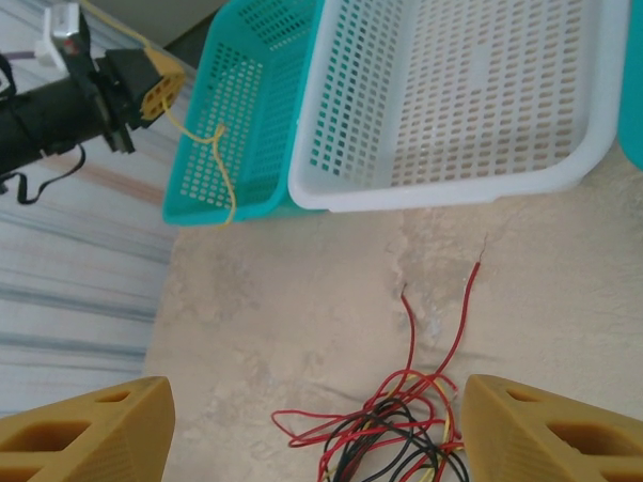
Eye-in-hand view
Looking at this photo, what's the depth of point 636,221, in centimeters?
roughly 29.8 centimeters

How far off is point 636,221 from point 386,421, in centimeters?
roughly 25.2 centimeters

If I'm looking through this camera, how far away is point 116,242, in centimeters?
roughly 75.9 centimeters

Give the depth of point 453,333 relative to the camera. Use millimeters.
roughly 366 millimeters

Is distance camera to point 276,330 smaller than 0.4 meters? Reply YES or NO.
NO

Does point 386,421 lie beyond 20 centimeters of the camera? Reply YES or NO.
YES

